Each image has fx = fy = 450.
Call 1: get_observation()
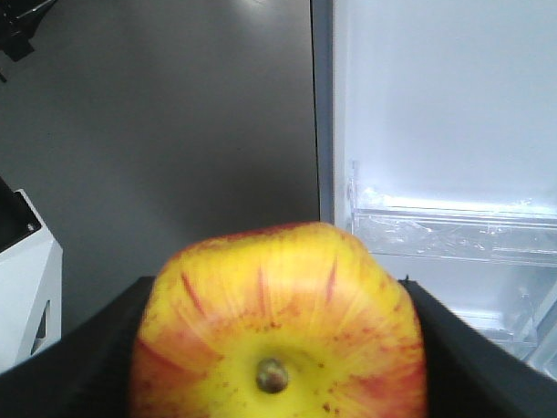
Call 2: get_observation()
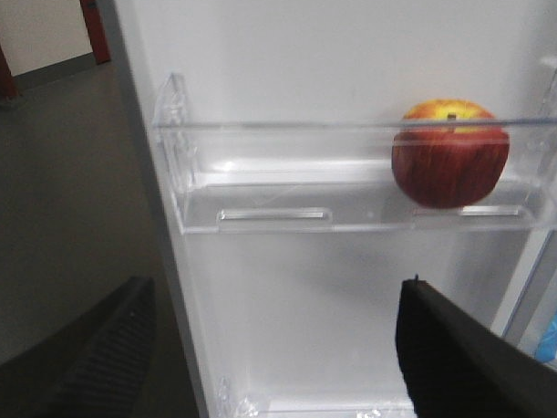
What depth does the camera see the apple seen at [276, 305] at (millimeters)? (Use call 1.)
89
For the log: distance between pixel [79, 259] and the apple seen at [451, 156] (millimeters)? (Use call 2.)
1864
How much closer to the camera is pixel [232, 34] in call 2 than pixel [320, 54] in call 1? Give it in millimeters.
120
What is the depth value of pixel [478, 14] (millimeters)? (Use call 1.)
392
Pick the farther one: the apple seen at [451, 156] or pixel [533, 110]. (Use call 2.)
pixel [533, 110]
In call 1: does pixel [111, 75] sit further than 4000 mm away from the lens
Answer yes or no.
No
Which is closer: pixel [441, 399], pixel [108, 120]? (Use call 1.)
pixel [441, 399]
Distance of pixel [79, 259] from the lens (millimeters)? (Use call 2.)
1882
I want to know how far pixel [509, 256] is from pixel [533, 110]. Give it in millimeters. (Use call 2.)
140
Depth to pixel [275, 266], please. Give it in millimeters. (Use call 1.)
92
